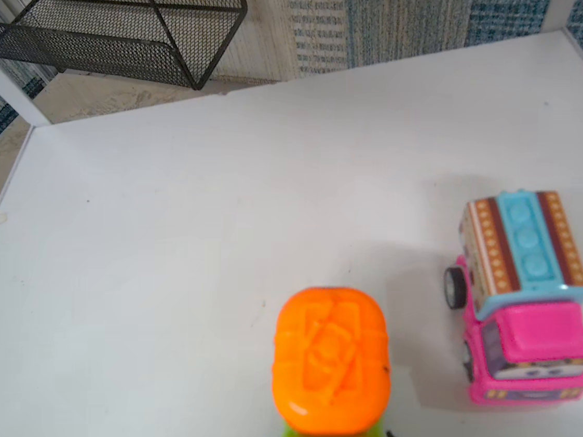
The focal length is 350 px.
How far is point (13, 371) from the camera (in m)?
0.13
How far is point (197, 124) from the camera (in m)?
0.18
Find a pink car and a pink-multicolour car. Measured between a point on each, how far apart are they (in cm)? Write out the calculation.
Pink car: pixel (529, 351), depth ≈ 8.3 cm
Pink-multicolour car: pixel (519, 286), depth ≈ 8.5 cm
Gap across the image ≈ 1.4 cm
Depth gap = 8.5 - 8.3 = 0.2 cm
Distance = √(gap across the image² + depth gap²) = √(1.4² + 0.2²) = 1.4 cm
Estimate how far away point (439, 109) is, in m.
0.16
